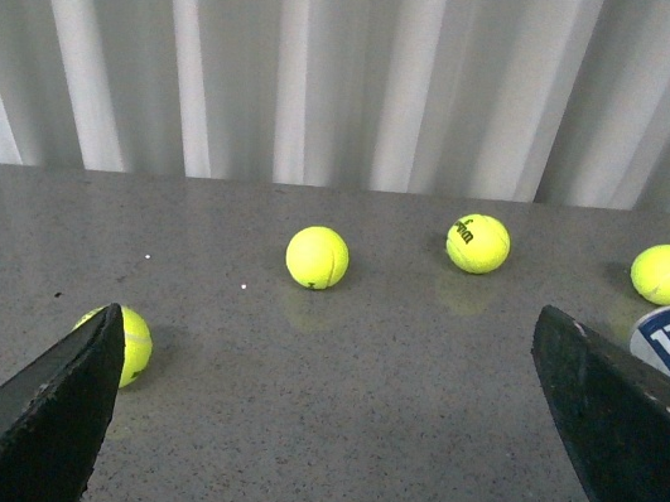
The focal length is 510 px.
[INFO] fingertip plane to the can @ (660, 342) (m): 0.210
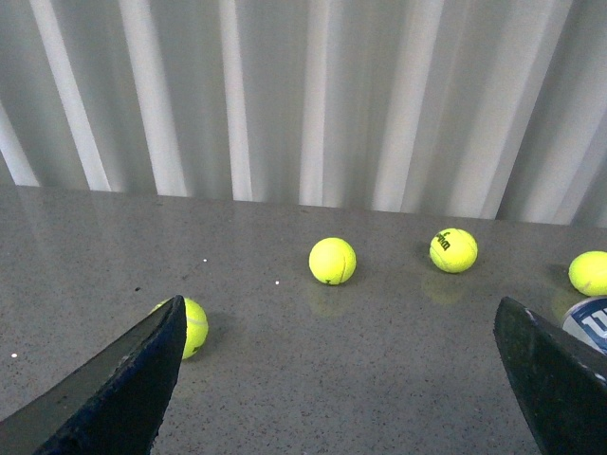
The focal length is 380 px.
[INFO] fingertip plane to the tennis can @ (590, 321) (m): 0.207
